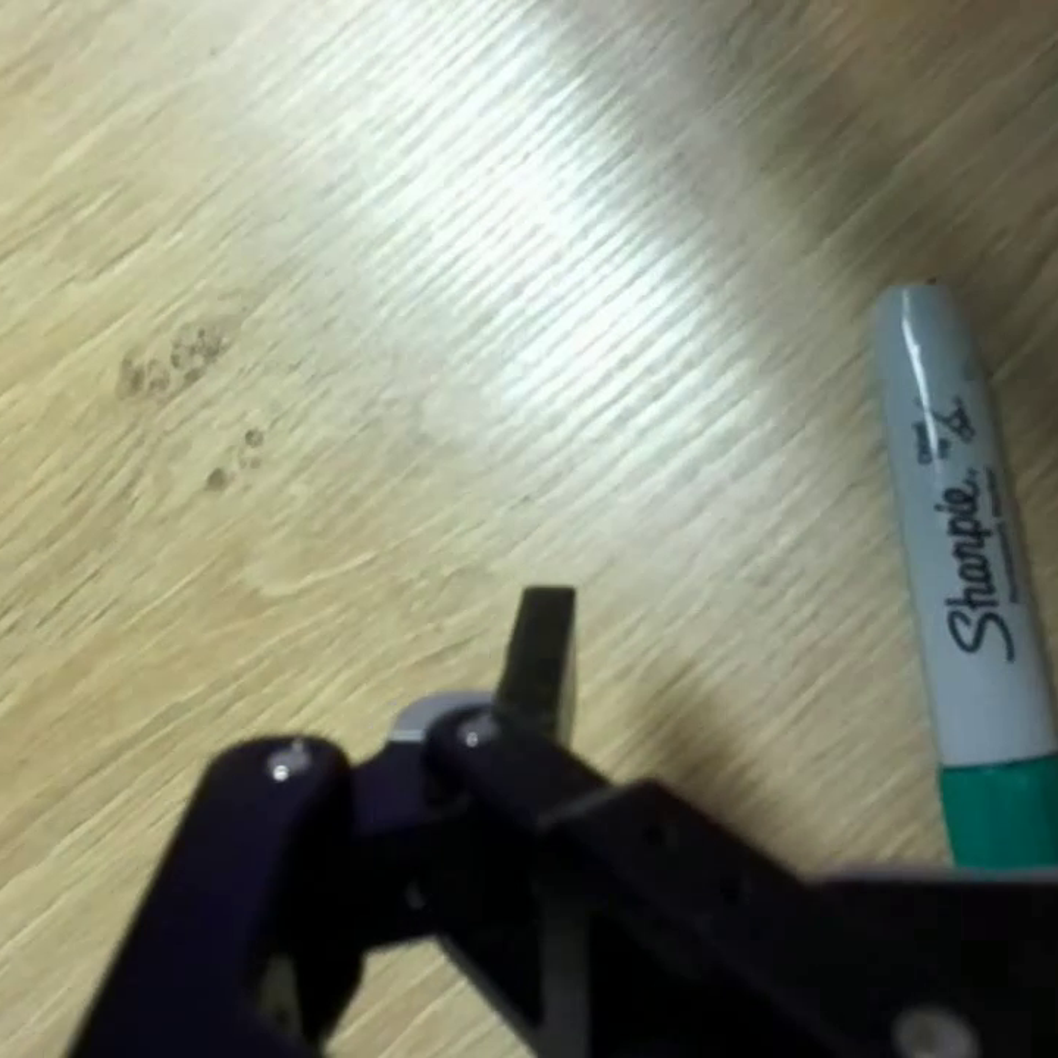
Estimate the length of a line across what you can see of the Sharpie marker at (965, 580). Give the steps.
True size ≈ 2.1 cm
Edges: (911, 591), (1025, 568)
Apparent size = √((1025 − 911)² + (591 − 568)²) = 116 px
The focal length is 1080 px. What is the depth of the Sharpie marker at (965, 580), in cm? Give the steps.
Distance from the camera = focal length × true size ÷ apparent size = 1080 × 2.1 ÷ 116 = 19.6 cm
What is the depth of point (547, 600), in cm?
14.9
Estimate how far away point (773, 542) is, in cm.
21.2
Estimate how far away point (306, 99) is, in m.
0.24
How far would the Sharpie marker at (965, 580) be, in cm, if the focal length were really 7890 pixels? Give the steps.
Distance from the camera = focal length × true size ÷ apparent size = 7890 × 2.1 ÷ 116 = 142.8 cm
